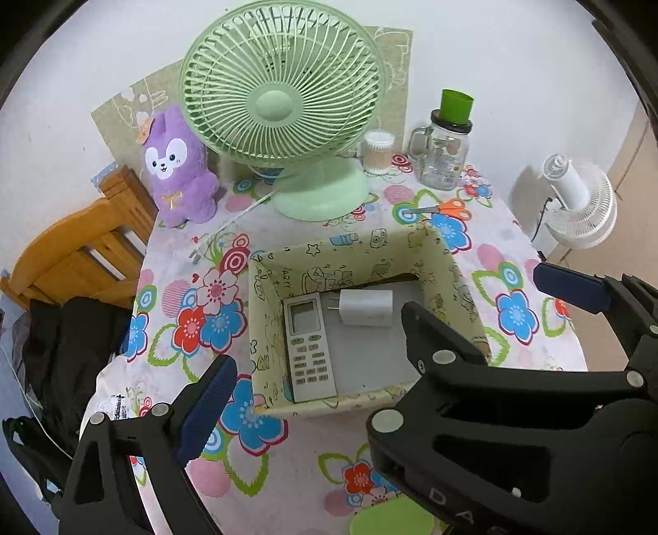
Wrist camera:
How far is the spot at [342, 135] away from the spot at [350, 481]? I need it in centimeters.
Around 37.8 cm.
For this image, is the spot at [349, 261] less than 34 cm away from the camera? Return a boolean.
True
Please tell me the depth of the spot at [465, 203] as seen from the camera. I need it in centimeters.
Around 40.3 cm.
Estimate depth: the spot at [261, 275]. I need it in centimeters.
Around 24.7 cm.
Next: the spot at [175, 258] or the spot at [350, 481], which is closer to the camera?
The spot at [350, 481].
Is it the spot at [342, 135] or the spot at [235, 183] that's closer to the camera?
The spot at [342, 135].
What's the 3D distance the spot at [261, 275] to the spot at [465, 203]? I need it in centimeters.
Around 38.1 cm.
